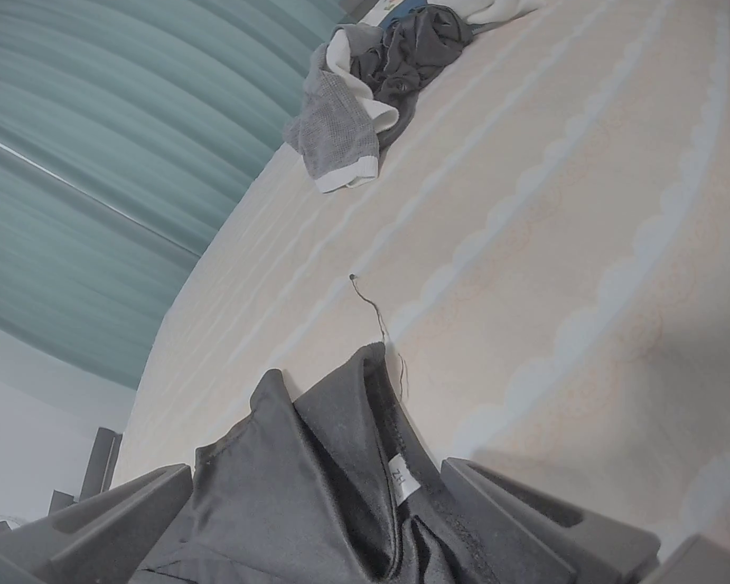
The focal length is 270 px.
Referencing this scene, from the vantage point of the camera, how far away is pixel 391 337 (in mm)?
167

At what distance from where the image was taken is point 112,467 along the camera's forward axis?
50.76 inches

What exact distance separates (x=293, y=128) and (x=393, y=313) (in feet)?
1.09

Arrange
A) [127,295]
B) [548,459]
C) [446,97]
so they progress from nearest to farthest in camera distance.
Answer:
[548,459] → [446,97] → [127,295]

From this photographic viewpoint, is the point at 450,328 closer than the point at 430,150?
Yes

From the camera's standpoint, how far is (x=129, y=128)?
3.354 feet

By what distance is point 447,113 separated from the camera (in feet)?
0.86

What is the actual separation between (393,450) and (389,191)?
0.22m

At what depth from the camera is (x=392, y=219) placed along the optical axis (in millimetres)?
231

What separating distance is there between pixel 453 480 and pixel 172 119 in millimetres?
1750

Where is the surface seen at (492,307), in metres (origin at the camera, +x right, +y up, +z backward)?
(0.064, -0.006, -0.134)

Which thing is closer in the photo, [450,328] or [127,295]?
[450,328]

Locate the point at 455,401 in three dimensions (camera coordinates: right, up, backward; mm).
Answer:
(43, -49, -121)

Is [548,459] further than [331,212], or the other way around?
[331,212]

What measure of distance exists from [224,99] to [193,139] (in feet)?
0.89

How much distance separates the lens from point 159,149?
115.5cm

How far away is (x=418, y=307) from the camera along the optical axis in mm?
166

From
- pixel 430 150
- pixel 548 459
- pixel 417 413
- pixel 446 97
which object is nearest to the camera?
pixel 548 459

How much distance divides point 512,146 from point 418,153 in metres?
0.10

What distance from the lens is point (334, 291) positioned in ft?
0.77

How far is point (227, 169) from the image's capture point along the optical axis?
1.35 meters

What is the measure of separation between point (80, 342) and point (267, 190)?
224.4cm

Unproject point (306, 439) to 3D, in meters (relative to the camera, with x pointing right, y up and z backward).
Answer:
(-0.032, -0.087, -0.145)
